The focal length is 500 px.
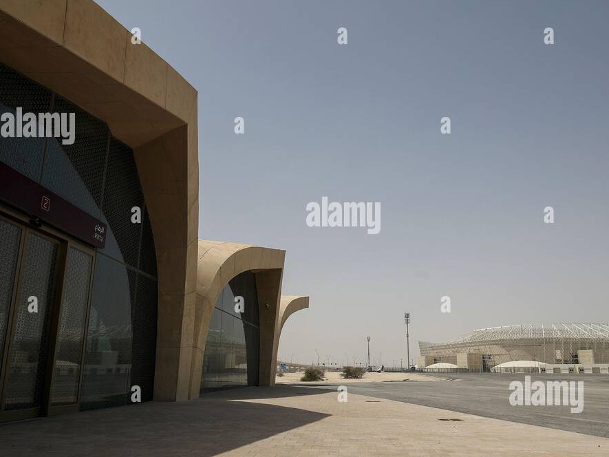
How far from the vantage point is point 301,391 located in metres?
24.9

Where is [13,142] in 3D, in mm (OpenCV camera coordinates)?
(-5221, -1528, 9599)

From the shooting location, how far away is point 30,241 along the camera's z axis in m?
10.2

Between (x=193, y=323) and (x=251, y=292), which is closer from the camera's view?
(x=193, y=323)

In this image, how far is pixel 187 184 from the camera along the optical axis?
1402cm

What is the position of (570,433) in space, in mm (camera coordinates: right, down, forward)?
(5296, 4100, 9524)

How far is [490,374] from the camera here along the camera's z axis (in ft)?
236

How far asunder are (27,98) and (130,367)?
768 centimetres

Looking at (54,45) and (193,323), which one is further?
(193,323)

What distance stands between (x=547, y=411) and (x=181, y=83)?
14.0 meters

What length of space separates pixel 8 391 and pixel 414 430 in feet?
25.3

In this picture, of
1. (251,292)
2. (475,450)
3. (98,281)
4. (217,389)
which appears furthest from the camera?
(251,292)

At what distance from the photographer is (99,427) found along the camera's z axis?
30.3 feet

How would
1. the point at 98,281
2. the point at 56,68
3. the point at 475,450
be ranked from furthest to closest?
the point at 98,281
the point at 56,68
the point at 475,450

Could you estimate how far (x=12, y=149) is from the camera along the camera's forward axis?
9.54 metres

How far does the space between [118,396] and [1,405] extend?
4525 mm

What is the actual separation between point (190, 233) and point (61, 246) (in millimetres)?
4478

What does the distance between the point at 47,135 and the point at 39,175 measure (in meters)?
0.86

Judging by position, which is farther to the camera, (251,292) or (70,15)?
(251,292)

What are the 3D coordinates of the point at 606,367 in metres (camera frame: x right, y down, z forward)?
(45.50, 20.90, 71.90)

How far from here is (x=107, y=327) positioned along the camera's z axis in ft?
42.8

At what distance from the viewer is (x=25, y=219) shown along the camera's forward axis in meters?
9.85

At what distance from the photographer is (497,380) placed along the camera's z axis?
158 feet
